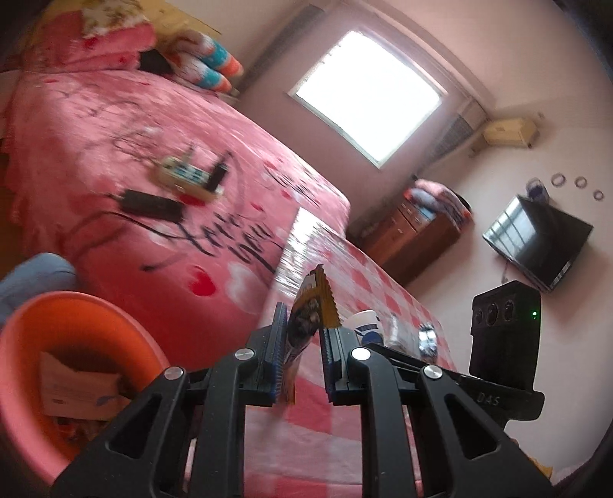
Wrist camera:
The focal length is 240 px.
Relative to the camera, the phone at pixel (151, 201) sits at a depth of 0.378 meters.
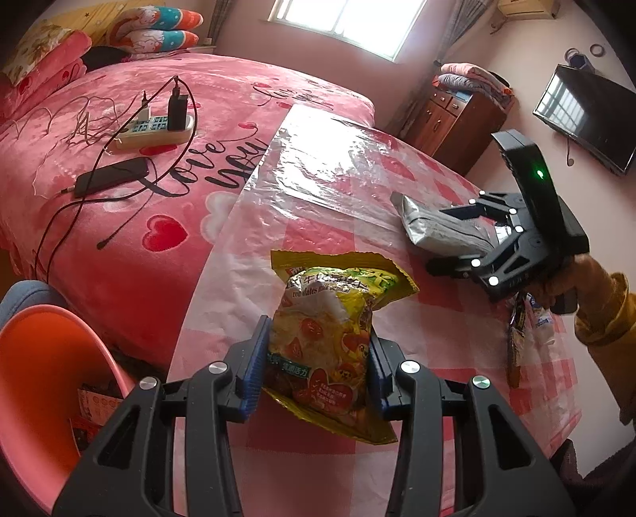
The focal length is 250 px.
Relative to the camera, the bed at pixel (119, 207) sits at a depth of 0.237 meters.
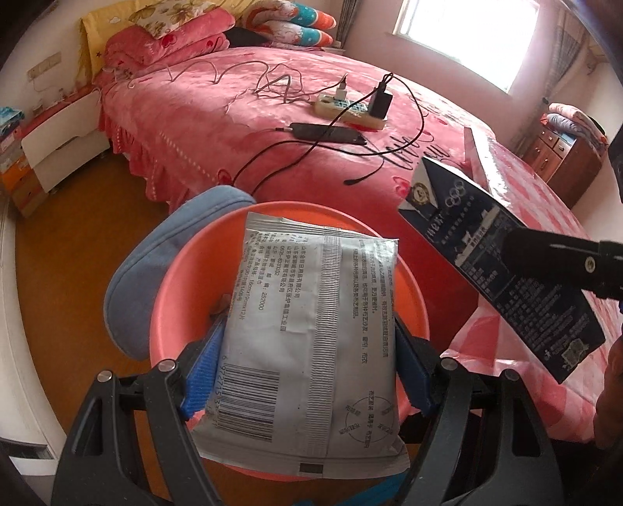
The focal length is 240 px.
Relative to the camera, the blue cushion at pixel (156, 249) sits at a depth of 0.203 meters.
